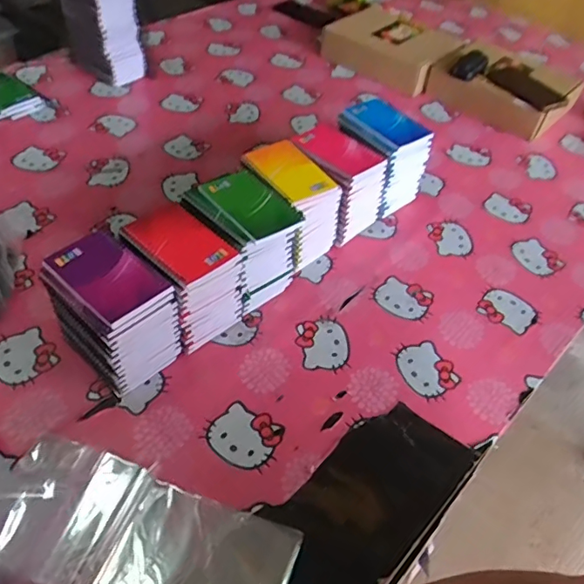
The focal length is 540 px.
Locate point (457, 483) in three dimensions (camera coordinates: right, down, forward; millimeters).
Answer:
(190, 221, 619)

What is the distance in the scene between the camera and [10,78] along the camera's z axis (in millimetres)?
1122

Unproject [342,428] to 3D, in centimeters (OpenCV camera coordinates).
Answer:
(6.0, 16.4, 64.7)

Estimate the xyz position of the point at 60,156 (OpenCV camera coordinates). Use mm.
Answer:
(-424, -248, 984)

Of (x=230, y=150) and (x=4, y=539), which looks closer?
(x=4, y=539)

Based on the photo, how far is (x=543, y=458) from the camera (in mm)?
1638

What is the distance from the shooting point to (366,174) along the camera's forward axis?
0.83m

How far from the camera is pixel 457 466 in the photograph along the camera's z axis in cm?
63.2

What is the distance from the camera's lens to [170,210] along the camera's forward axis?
0.72 meters

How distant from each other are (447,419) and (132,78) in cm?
97.9

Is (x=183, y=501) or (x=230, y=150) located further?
(x=230, y=150)

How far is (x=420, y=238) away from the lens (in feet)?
2.95

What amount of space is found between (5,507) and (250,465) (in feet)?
0.84

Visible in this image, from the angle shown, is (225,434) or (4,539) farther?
(225,434)

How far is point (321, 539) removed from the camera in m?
0.56

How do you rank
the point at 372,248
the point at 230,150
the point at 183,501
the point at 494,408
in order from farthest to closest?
the point at 230,150 → the point at 372,248 → the point at 494,408 → the point at 183,501

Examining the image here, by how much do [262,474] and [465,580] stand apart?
0.798ft

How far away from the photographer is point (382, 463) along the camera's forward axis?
0.62m

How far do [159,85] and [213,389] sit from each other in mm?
819

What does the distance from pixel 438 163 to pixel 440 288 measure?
0.33 meters

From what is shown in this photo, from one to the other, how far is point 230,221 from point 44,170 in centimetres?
48.0

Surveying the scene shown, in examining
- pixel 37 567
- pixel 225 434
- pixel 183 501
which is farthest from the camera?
pixel 225 434

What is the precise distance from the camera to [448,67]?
3.948 ft
